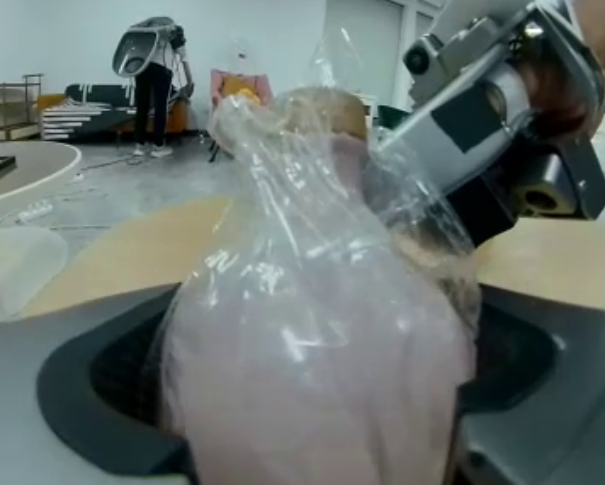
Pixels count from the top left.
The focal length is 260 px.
Compute the depth of point <191, 128> in camera coordinates. [feet] Use a full sentence. Answer: Along the camera's viewing axis, point <191, 128> is 10.1 feet out.
Tell me the distance from the viewpoint to point <114, 162>. [feet] Use a full sentence. Answer: From the lens, point <114, 162> is about 5.9 feet away.
Point <352, 7> — depth? [feet] Use a full sentence. Answer: The camera sees point <352, 7> at a depth of 9.4 feet.
At what distance from the camera does point <238, 34> appear? [feet] Use a full sentence. Answer: Looking through the camera, point <238, 34> is about 8.5 feet away.
Tell me the distance between point <114, 162> and point <191, 128>. [feet] Use a full sentence. Answer: Point <114, 162> and point <191, 128> sit about 5.1 feet from each other.
distance camera point <97, 14>
[feet] Use a full sentence. Answer: Relative to the camera, point <97, 14> sits at a depth of 6.1 feet.
